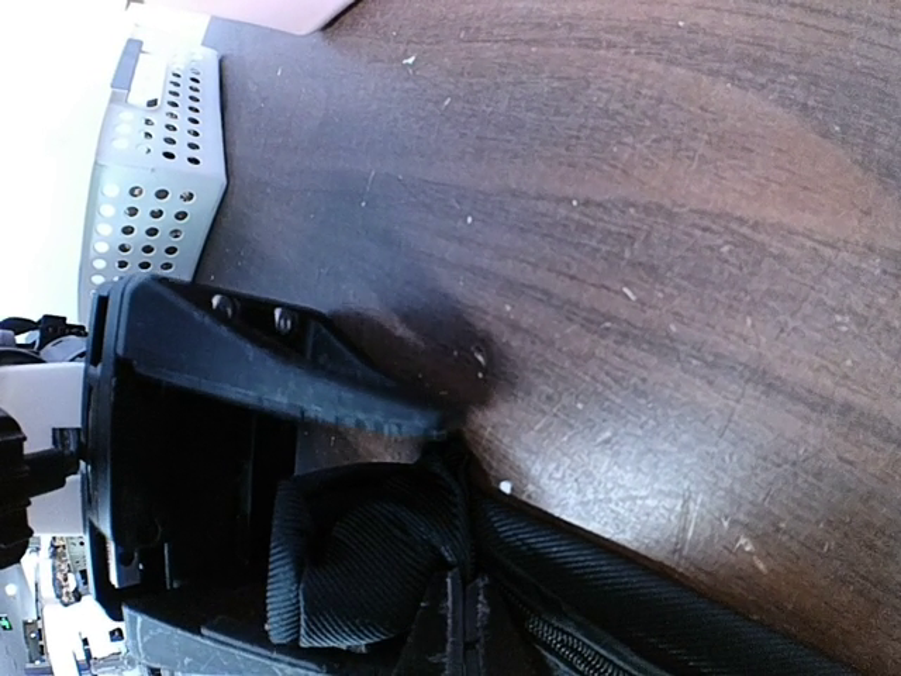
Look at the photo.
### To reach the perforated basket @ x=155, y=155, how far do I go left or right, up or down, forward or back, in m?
Move 0.169 m to the left, 0.092 m up and 0.173 m forward.

